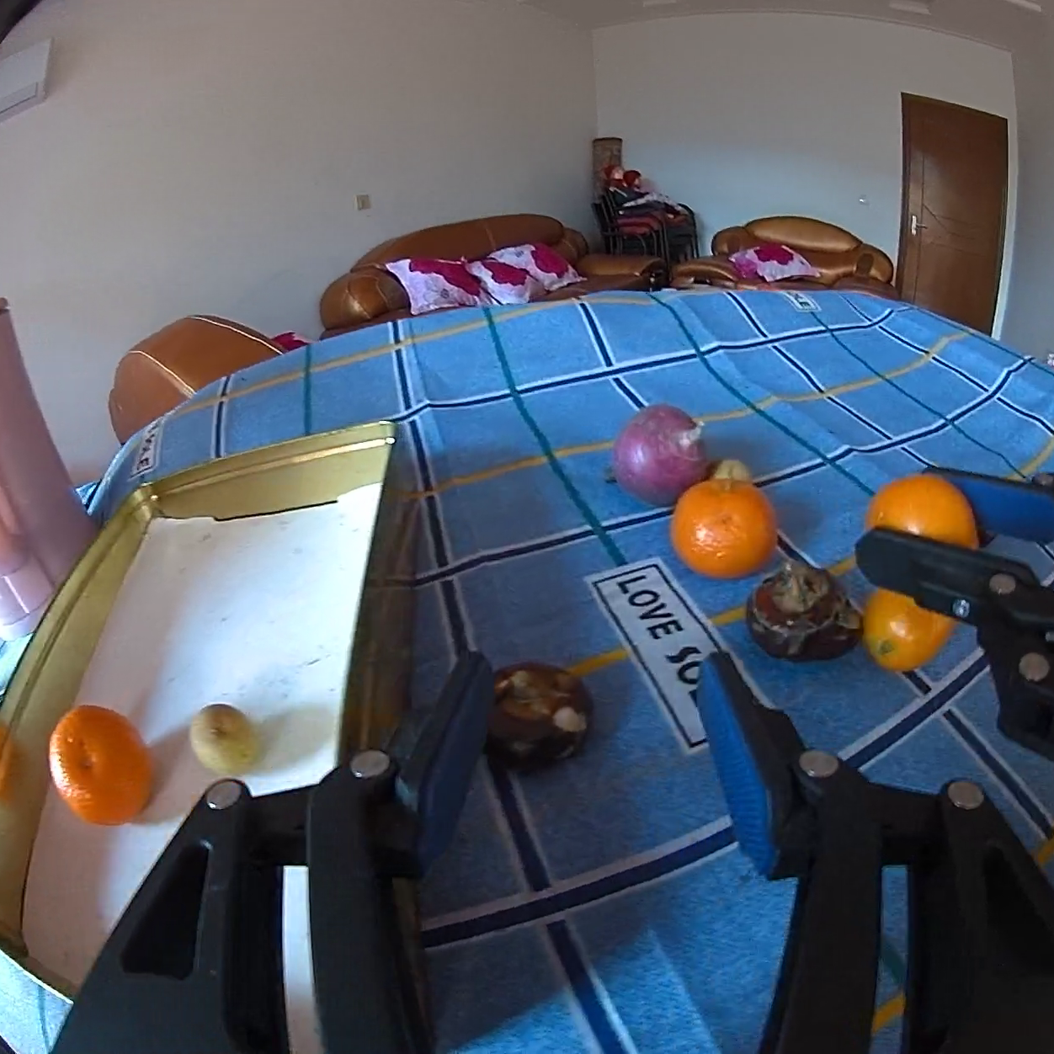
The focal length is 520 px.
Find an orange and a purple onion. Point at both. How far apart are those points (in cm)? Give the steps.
Orange: pixel (723, 527), depth ≈ 20.4 cm
Purple onion: pixel (657, 451), depth ≈ 24.0 cm
Offset in the image plane ≈ 4.3 cm
Depth offset = 24.0 − 20.4 = 3.6 cm
Distance = √(offset in the image plane² + depth offset²) = √(4.3² + 3.6²) = 5.6 cm
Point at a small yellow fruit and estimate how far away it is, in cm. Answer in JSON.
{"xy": [222, 737], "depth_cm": 13.0}
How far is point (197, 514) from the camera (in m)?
0.256
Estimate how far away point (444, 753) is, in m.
0.082
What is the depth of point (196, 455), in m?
0.299
